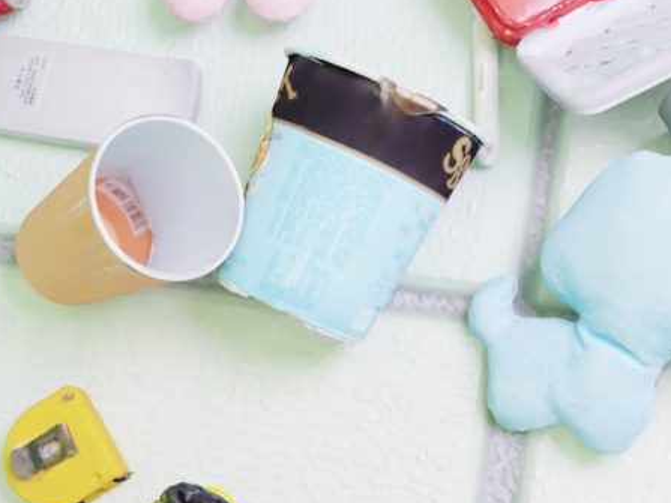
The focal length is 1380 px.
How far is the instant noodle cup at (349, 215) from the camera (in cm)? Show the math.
Edge pixels: (392, 82), (281, 313)
Actual size ≈ 12.5 cm
Apparent size = √((392 - 281)² + (313 - 82)²) = 256 px
Depth = focal length · actual size / apparent size = 1380 · 12.5 / 256 = 67.4 cm
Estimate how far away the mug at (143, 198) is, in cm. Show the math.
Edge pixels: (21, 222), (244, 221)
Actual size ≈ 10.9 cm
Apparent size = √((244 - 21)² + (222 - 221)²) = 223 px
Depth = focal length · actual size / apparent size = 1380 · 10.9 / 223 = 67.5 cm
